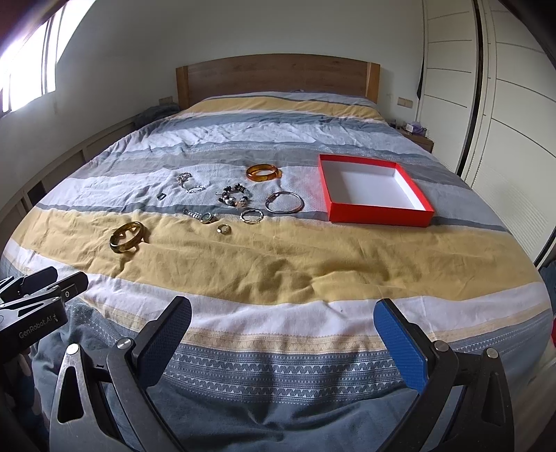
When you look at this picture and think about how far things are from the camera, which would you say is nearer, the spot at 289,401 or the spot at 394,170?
The spot at 289,401 is closer.
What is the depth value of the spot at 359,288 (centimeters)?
It's 25.0 cm away.
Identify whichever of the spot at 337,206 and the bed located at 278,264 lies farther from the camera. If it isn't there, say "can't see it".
The spot at 337,206 is more distant.
